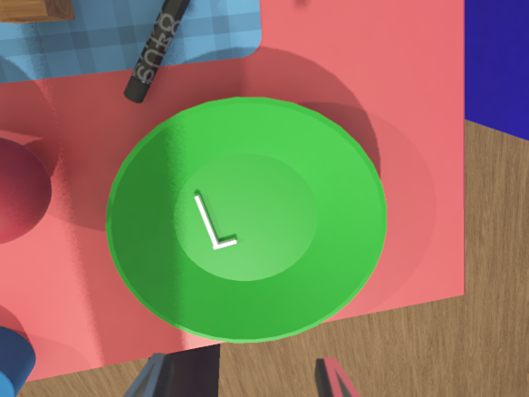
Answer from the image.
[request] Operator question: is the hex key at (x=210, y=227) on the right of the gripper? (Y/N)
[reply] N
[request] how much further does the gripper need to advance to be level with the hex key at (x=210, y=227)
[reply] ~0.106 m
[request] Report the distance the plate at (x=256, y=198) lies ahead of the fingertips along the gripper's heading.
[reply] ~0.110 m
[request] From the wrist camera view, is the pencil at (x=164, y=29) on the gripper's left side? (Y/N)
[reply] Y
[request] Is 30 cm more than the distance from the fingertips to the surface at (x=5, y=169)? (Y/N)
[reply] Y
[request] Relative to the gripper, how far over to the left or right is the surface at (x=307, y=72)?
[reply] 0.032 m right
